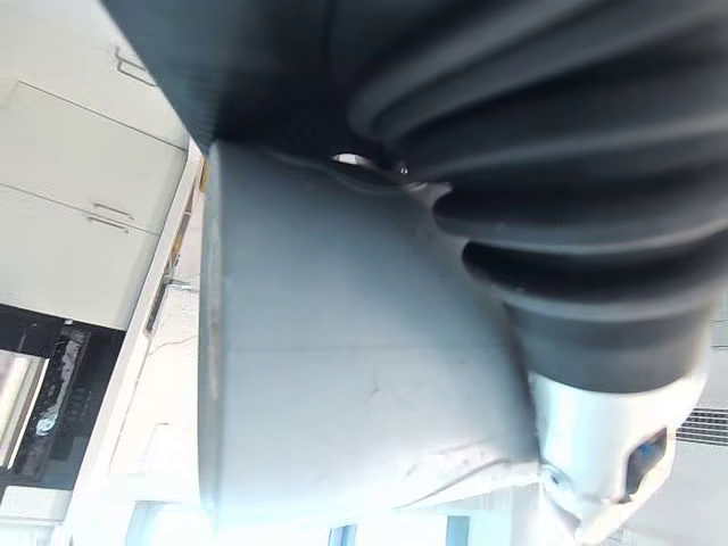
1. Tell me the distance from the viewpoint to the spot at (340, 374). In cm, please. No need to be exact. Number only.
7
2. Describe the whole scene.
A large smooth grey surface and a black ribbed part with a silver metal end fill most of the view up close. On the left are pale cabinets with metal handles and a black appliance-like panel, all seen tilted. The lower part of the photo is very bright and washed out.
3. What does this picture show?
It shows a close-up of a grey surface and a black ribbed piece of equipment, with a tilted, brightly lit room with pale cabinets behind them.
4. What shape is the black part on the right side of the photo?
It is a rounded, tube-like form with ridges like an accordion.
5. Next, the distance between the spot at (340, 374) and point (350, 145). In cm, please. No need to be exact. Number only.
5
